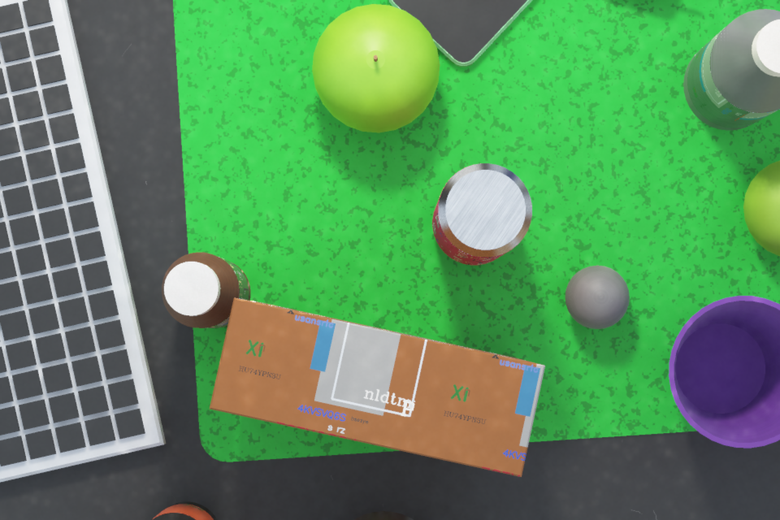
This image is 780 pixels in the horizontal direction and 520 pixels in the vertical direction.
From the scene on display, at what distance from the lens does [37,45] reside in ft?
3.605

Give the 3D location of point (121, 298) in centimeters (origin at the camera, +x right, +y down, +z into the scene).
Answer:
(-16.8, 2.4, 109.6)

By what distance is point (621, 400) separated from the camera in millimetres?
1107

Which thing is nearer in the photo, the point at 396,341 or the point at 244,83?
the point at 396,341

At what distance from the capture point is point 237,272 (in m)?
1.047

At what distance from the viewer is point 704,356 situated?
1104 millimetres

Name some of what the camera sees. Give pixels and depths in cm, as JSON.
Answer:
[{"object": "box", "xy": [377, 387], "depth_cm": 89.5}, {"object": "bottle", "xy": [203, 290], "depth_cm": 96.9}]

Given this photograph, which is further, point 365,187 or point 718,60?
point 365,187

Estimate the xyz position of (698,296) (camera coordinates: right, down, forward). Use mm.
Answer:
(196, 23, 1109)

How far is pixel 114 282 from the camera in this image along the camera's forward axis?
3.596ft

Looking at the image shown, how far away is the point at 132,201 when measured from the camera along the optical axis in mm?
1112

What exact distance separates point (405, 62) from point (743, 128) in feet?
0.752

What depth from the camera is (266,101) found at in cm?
111.4

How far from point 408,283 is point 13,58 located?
0.940 feet

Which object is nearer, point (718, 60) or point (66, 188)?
point (718, 60)

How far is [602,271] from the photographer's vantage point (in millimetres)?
1077

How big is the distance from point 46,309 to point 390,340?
291mm
